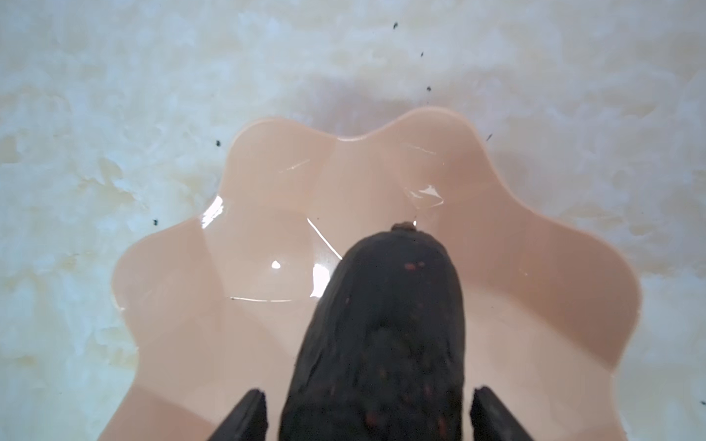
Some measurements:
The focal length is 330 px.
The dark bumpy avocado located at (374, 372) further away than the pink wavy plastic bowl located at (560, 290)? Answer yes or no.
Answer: no
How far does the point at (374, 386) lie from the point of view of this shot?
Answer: 79 mm
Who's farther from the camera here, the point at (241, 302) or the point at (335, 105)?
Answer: the point at (335, 105)
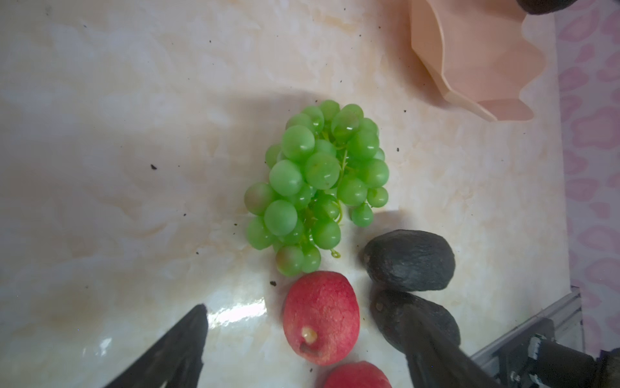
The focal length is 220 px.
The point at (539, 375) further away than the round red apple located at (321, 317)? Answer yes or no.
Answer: yes
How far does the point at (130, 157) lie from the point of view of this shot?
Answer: 131 mm
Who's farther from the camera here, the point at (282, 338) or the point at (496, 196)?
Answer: the point at (496, 196)
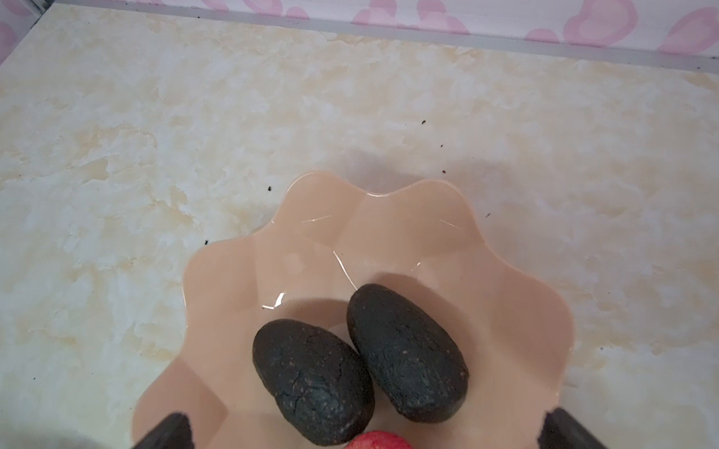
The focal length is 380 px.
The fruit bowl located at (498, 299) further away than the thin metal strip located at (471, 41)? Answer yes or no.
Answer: no
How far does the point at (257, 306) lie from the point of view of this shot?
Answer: 286 mm
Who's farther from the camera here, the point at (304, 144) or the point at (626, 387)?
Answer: the point at (304, 144)
